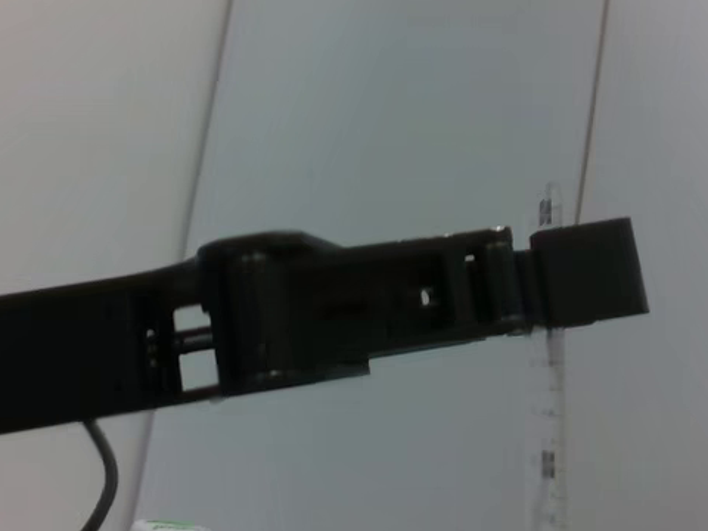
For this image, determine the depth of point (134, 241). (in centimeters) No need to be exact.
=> roughly 80 centimeters
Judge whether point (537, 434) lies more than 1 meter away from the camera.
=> no
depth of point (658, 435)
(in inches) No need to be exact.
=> roughly 19 inches
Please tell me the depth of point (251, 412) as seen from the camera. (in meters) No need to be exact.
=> roughly 0.71 meters
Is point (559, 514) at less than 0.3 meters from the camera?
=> no
